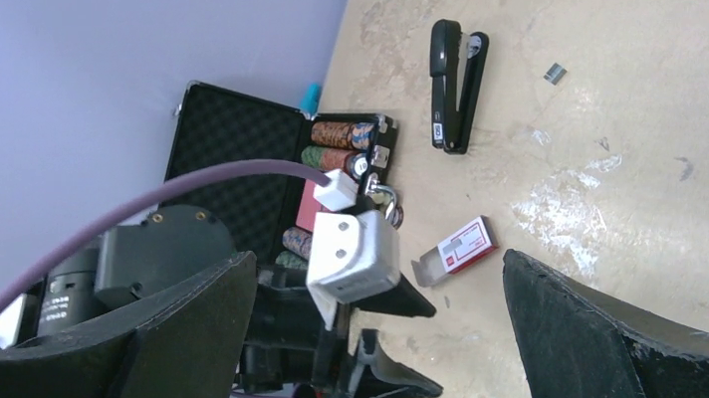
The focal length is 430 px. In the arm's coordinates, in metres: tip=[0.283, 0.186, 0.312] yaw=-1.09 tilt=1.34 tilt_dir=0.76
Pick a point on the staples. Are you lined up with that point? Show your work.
Staples: at (556, 73)
Going straight down, the gripper lands at: (678, 339)
Offset right in the image ≈ -0.040 m
Offset up in the image ≈ 0.265 m
Image right, in the arm's axes = (cos(yaw), sin(yaw)) = (cos(-1.09), sin(-1.09)) = (0.462, -0.887)
Image up, in the arm's axes = (-sin(yaw), cos(yaw)) = (0.887, 0.462)
Move = offset right * image right + offset up * image up = -0.040 * (0.462, -0.887) + 0.265 * (0.887, 0.462) = (0.217, 0.158) m
Goal = tip + move = (0.283, 0.186) + (0.217, 0.158) = (0.500, 0.344) m
Distance to move = sqrt(0.217^2 + 0.158^2) = 0.268 m
Lined up (within 0.02 m)? 0.268 >= 0.02, so no
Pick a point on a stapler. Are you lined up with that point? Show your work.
Stapler: at (455, 83)
Going straight down, the gripper lands at: (678, 339)
Offset right in the image ≈ -0.142 m
Offset up in the image ≈ 0.295 m
Image right, in the arm's axes = (cos(yaw), sin(yaw)) = (cos(-1.09), sin(-1.09)) = (0.462, -0.887)
Image up, in the arm's axes = (-sin(yaw), cos(yaw)) = (0.887, 0.462)
Move = offset right * image right + offset up * image up = -0.142 * (0.462, -0.887) + 0.295 * (0.887, 0.462) = (0.196, 0.262) m
Goal = tip + move = (0.283, 0.186) + (0.196, 0.262) = (0.479, 0.448) m
Distance to move = sqrt(0.196^2 + 0.262^2) = 0.327 m
Lined up (within 0.02 m)? 0.327 >= 0.02, so no
